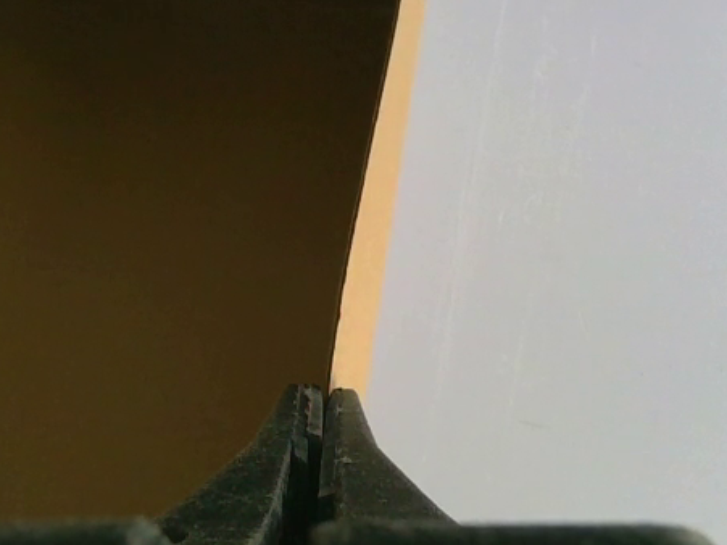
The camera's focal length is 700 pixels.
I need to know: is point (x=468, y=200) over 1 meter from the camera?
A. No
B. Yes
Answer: A
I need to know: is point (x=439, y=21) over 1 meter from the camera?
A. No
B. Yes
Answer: A
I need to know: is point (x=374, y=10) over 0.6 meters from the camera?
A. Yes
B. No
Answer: B
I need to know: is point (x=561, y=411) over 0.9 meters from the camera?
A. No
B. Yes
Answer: A
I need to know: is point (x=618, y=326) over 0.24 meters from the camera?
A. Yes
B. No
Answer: A
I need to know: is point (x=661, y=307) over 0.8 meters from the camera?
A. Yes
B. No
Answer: B
